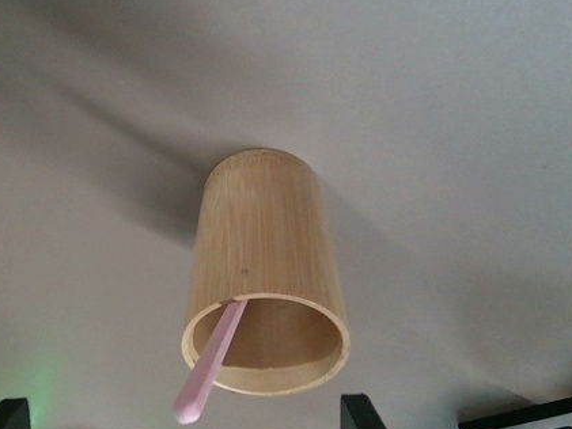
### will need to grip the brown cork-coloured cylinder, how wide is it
74mm

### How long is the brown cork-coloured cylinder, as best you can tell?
143mm

